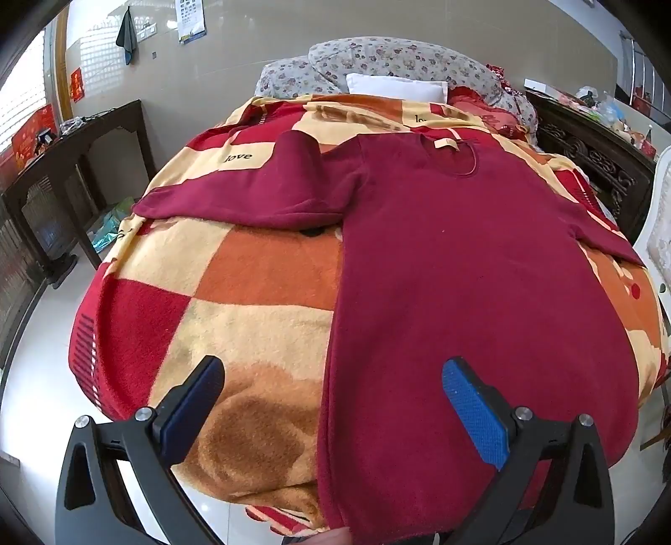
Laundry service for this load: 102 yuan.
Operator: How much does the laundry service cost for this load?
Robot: 102 yuan
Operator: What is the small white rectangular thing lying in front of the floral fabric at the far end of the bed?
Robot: A pillow
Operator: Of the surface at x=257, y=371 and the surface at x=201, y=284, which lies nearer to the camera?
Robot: Closer: the surface at x=257, y=371
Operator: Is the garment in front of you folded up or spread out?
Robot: It is spread out flat with its sleeves stretched to the sides.
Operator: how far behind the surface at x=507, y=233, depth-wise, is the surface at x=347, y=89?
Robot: Just about 0.566 m.
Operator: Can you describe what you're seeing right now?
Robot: I see a maroon long-sleeved garment laid out on a bed with a patterned blanket, with pillows at the far end and two grippers in the foreground.
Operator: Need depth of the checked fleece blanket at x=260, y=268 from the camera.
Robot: Depth: 0.236 m.
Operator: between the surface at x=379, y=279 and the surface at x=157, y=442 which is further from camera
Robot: My answer is the surface at x=379, y=279.
